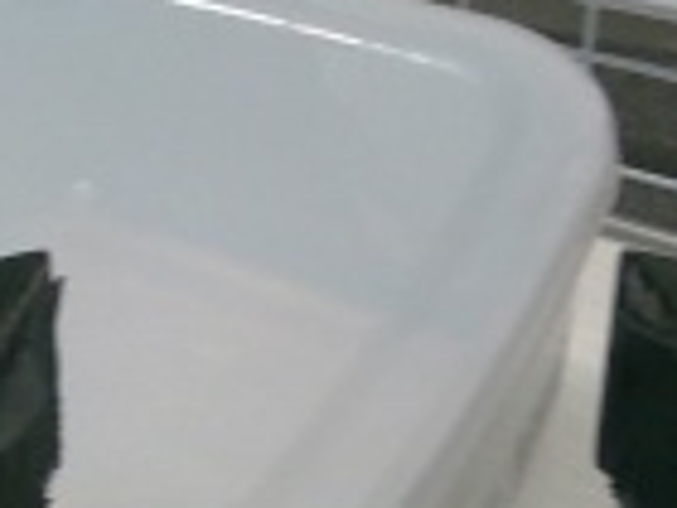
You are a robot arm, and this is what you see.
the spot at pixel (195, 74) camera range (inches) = 6.6
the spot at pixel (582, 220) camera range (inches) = 5.4
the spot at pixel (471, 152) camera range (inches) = 5.7
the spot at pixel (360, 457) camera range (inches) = 4.5
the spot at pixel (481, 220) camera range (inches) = 5.4
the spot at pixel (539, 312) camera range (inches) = 5.1
